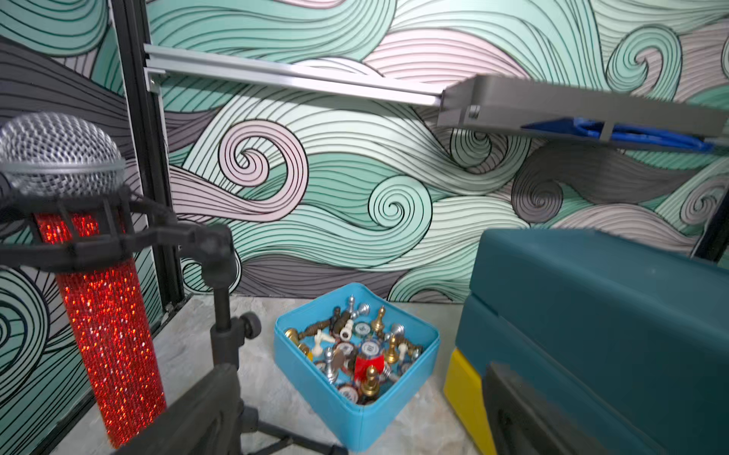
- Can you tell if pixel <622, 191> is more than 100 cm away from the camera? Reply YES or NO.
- NO
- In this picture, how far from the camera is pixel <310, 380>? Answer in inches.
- about 12.3 in
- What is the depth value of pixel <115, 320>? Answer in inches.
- about 7.0 in
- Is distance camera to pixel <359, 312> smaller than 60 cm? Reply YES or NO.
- YES
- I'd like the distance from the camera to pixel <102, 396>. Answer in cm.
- about 19.0 cm
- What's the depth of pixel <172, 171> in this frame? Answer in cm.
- about 48.4 cm
